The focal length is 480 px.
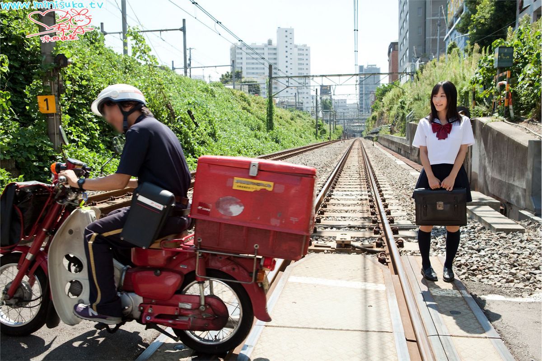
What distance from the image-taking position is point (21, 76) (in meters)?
12.2

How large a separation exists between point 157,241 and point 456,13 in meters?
63.4

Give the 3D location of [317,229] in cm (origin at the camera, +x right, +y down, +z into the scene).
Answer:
(70, 75, 736)

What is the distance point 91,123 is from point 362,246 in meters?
9.75

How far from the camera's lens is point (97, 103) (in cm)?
320

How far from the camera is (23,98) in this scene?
11977mm

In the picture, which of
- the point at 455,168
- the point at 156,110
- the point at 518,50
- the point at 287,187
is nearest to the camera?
the point at 287,187

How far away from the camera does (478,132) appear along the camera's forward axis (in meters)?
10.8

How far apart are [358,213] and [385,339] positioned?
18.1 feet

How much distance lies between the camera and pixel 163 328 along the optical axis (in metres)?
3.75

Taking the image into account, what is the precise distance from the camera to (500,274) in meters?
5.05

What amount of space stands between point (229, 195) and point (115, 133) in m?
12.9

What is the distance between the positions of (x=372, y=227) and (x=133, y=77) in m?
13.3

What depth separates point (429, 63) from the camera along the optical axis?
31625mm

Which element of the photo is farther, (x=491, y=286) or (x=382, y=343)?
(x=491, y=286)

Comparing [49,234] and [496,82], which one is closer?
[49,234]

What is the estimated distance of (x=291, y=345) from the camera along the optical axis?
135 inches

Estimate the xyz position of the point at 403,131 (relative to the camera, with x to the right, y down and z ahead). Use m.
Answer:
(10.29, -3.82, 37.56)

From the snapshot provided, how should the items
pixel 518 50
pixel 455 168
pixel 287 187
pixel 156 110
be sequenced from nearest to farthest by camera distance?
pixel 287 187
pixel 455 168
pixel 518 50
pixel 156 110

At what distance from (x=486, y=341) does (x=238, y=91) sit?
149ft

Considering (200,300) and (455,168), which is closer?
(200,300)

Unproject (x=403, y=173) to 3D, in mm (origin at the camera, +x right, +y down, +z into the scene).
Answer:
(4792, -245, 17484)

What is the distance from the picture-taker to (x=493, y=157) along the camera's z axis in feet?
31.3
